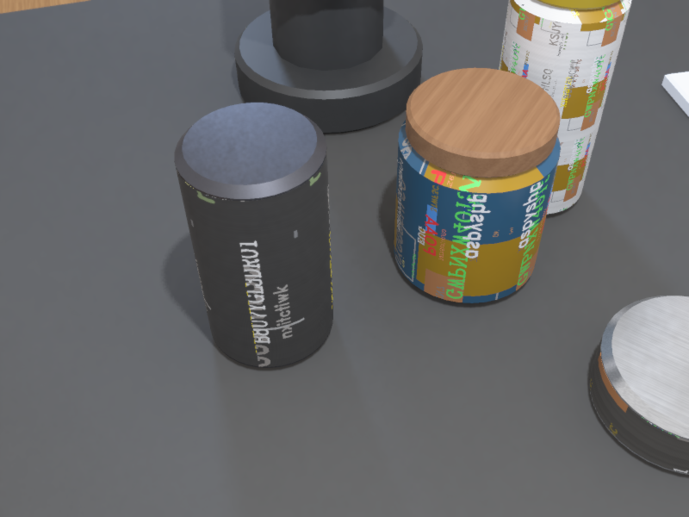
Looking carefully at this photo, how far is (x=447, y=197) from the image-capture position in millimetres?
379

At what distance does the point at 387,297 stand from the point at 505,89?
12.8 cm

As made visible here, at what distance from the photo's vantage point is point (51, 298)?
1.451ft

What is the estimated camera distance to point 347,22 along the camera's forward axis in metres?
0.514

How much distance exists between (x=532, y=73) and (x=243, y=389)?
0.221 m

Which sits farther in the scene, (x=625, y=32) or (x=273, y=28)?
(x=625, y=32)

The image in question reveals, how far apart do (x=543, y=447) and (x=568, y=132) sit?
0.172 metres

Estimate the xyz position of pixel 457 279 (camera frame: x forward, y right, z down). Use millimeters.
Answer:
(416, 60, 11)

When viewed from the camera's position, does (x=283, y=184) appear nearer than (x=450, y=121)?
Yes

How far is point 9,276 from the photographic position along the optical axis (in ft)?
1.493

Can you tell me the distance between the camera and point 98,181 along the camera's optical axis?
1.684 ft

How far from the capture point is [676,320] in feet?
1.244

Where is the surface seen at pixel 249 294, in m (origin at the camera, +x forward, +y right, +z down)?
(0.362, -0.044, 0.016)

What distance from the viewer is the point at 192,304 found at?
438 millimetres

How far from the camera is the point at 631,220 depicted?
0.480m

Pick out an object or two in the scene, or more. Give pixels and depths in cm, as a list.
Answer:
- jar [474, 183]: 37.2 cm

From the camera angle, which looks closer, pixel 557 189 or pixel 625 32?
pixel 557 189

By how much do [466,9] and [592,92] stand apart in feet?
0.899
